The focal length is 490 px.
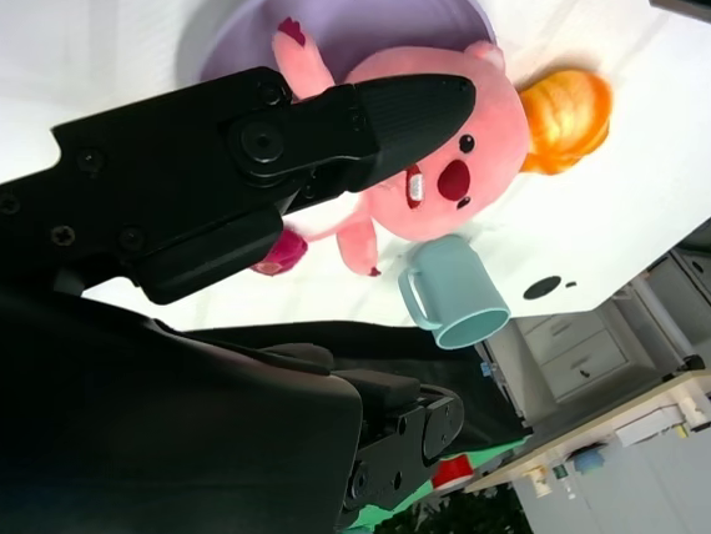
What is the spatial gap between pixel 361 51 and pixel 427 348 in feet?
2.63

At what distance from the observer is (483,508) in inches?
167.58

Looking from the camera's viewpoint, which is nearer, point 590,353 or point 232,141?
point 232,141

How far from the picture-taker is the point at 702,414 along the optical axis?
175.3 centimetres

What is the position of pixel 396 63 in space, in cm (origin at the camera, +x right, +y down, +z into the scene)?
(2.3, -11.3, 27.3)

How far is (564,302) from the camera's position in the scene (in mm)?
746

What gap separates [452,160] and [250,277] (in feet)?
0.83

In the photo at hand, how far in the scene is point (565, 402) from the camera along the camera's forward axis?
1934 mm

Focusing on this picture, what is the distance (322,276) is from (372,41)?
25.2 centimetres

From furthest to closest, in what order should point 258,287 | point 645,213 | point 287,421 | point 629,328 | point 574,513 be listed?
point 574,513 > point 629,328 > point 645,213 > point 258,287 > point 287,421

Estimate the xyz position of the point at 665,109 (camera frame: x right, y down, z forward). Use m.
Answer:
(0.278, -0.142, 0.428)

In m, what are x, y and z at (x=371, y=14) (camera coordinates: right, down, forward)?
(0.009, -0.144, 0.281)

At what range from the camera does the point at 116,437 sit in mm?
59

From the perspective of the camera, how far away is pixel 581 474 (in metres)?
2.21

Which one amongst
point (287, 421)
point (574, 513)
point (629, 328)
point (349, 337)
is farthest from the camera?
point (574, 513)

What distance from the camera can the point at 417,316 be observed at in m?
0.46

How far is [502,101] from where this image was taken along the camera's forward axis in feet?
0.91

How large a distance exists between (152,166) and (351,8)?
23.8 centimetres

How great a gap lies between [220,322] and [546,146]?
1.156 feet

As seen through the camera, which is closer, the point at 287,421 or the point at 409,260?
the point at 287,421

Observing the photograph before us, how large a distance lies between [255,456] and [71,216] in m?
0.04

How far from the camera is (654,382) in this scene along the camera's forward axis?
1690mm

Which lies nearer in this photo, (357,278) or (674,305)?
(357,278)
